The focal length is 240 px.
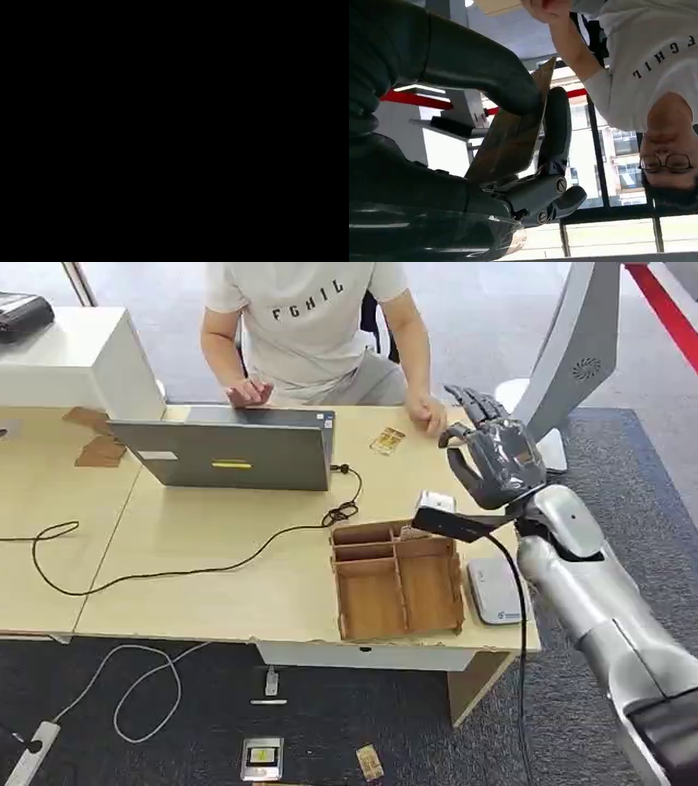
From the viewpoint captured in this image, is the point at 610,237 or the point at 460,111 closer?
the point at 460,111

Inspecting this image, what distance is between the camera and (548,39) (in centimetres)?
264.1

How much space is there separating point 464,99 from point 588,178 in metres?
2.746

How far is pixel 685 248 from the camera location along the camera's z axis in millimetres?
3197

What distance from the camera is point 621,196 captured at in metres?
3.357

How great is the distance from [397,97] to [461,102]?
0.940 ft

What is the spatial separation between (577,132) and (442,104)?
8.310ft

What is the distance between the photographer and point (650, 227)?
3307 mm

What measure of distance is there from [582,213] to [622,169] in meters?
0.930

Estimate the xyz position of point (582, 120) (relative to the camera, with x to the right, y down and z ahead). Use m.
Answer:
(0.852, -0.147, 3.378)

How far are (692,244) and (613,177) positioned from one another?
1445 millimetres

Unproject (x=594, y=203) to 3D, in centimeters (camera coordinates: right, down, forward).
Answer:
(107.4, 110.0, 350.6)

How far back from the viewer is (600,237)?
11.711 feet

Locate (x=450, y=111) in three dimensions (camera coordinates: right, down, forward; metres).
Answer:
(-0.366, -0.095, 1.227)

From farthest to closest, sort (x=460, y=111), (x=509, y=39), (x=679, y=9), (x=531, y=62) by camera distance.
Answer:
(x=531, y=62)
(x=509, y=39)
(x=460, y=111)
(x=679, y=9)

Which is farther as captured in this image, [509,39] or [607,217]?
[607,217]

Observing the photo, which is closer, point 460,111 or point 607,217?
point 460,111

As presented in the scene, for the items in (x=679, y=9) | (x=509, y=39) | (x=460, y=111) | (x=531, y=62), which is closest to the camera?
(x=679, y=9)

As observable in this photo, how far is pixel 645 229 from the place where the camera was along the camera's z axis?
10.929 ft

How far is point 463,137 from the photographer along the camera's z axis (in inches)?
43.51

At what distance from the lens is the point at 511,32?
237.3 cm

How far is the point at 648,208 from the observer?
3267 mm

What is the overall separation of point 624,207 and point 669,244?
83.5 centimetres
